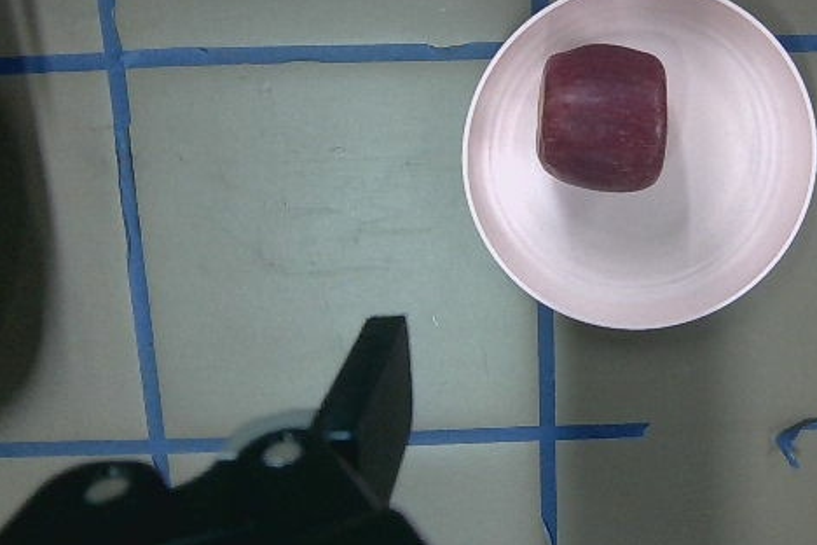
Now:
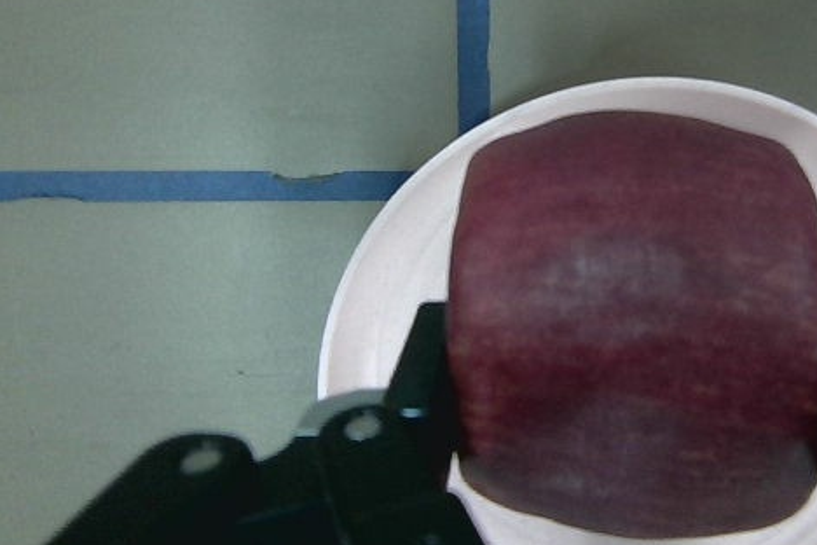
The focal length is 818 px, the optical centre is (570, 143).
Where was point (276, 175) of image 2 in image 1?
[431, 46]
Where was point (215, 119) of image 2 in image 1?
[397, 14]
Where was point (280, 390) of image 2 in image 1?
[429, 173]
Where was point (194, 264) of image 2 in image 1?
[383, 98]
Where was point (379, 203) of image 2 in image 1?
[487, 61]
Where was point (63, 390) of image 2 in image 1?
[305, 176]
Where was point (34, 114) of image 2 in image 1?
[297, 13]
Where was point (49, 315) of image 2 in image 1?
[300, 130]
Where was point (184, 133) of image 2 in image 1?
[380, 22]
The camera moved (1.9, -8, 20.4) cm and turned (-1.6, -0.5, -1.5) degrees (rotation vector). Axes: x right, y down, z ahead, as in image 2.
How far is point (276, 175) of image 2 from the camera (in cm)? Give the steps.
Same point in image 1: (431, 46)
Lens distortion: small
Without the rotation = (431, 46) rotated by (1.6, 0.5, 1.5) degrees = (441, 19)
Shift in x = 441 − 276 = 165 px
Pixels from centre = 441 − 570 = -129 px
Depth = (focal length × move right − pixels from centre × move ahead) ÷ shift = (818 × 1.9 − (-129) × 20.4) ÷ 165 = (1554.2 − (-2631.6)) ÷ 165 = 4185.8 ÷ 165 = 25.4 cm
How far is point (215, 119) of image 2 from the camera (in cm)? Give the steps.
Same point in image 1: (397, 14)
Lens distortion: small
Without the rotation = (397, 14) rotated by (1.6, 0.5, 1.5) degrees = (407, -14)
Shift in x = 407 − 215 = 192 px
Pixels from centre = 407 − 570 = -163 px
Depth = (focal length × move right − pixels from centre × move ahead) ÷ shift = (818 × 1.9 − (-163) × 20.4) ÷ 192 = (1554.2 − (-3325.2)) ÷ 192 = 4879.4 ÷ 192 = 25.4 cm
